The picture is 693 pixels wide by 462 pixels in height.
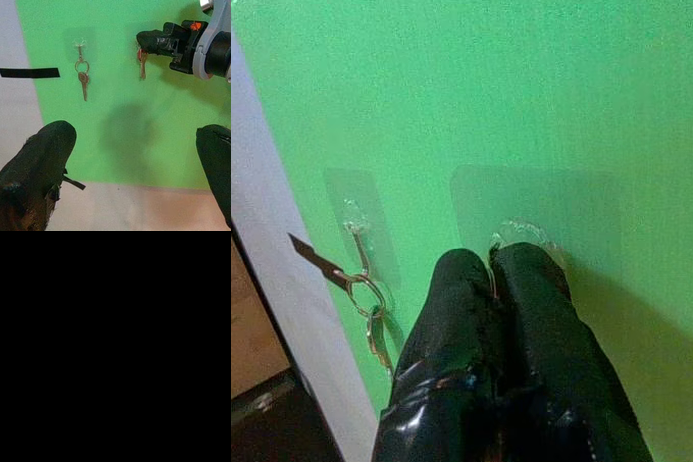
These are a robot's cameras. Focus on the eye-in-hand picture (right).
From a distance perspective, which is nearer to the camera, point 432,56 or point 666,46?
point 666,46

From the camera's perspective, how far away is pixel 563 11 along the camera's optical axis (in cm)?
7.7

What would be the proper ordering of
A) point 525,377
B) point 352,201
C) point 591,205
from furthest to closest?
point 352,201 → point 591,205 → point 525,377

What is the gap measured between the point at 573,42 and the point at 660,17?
0.054 ft

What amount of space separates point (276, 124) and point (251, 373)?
0.484 meters

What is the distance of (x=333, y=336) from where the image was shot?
0.342m

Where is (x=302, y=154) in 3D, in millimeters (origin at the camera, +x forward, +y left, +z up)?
(217, 85, 41)

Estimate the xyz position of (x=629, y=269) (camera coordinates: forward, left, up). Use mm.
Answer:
(87, -35, -8)

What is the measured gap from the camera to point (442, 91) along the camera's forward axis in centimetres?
11.1

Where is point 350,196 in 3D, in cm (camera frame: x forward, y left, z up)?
(18.7, 5.2, 1.6)

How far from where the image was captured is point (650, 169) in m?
0.075

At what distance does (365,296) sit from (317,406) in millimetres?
476

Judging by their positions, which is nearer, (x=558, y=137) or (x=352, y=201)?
(x=558, y=137)

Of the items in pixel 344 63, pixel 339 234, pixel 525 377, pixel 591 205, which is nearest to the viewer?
pixel 525 377

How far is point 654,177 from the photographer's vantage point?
7.5 centimetres

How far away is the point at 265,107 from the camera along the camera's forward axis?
0.235m

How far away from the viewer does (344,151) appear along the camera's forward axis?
0.174 metres

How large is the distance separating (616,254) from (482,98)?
4.9 centimetres

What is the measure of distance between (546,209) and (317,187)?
0.154m

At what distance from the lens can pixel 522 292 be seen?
8.4 cm

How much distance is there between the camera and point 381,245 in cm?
18.0

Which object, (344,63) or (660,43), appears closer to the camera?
(660,43)

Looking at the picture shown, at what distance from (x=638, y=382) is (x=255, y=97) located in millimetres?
258
